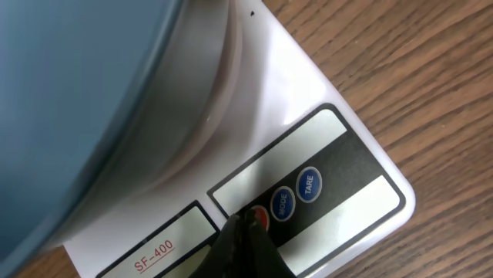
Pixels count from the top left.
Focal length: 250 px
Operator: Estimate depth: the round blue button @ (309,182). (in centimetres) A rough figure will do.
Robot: Roughly 11 centimetres from the viewpoint.
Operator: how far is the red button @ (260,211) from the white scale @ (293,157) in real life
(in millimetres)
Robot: ~28 millimetres
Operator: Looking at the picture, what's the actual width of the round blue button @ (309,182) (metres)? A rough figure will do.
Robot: Probably around 0.01 metres.
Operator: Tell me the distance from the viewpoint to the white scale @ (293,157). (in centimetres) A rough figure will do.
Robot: Close to 11 centimetres.
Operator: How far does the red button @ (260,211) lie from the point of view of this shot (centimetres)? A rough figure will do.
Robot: That's 11 centimetres.
